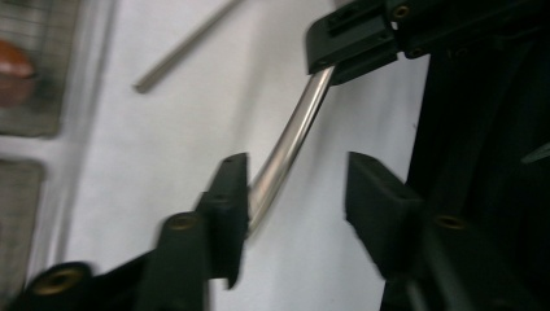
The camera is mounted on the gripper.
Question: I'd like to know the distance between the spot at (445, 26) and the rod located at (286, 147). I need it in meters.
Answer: 0.09 m.

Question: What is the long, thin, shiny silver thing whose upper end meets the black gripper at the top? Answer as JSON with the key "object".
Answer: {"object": "metal rod"}

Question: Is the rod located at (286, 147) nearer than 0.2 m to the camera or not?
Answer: Yes.

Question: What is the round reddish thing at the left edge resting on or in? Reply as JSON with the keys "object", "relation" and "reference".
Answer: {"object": "round reddish thing", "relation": "in", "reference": "grey tray"}

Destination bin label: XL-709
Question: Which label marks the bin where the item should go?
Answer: XL-709

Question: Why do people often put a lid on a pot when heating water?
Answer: A lid keeps heat and steam in, so the water boils sooner.

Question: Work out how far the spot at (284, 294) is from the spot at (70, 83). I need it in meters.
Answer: 0.22 m.

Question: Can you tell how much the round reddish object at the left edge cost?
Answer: No, its price can't be told from what I see.

